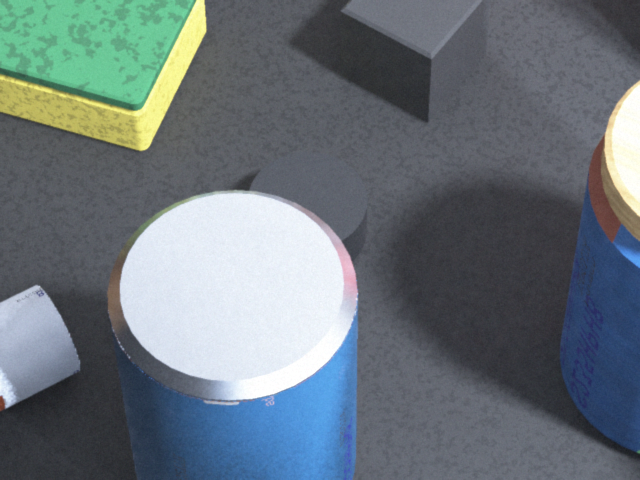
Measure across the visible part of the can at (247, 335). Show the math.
Real size ≈ 7.2 cm
Edge pixels: (112, 335), (356, 335)
Size in the image = 356 − 112 = 244 px
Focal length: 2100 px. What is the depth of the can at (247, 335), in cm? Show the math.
Depth = focal length × real size / size in the image = 2100 × 7.2 / 244 = 62.0 cm
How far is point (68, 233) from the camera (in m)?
0.763
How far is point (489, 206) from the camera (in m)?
0.768
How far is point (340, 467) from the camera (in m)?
0.672
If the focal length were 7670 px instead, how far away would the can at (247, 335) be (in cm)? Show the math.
Depth = focal length × real size / size in the image = 7670 × 7.2 / 244 = 226.3 cm
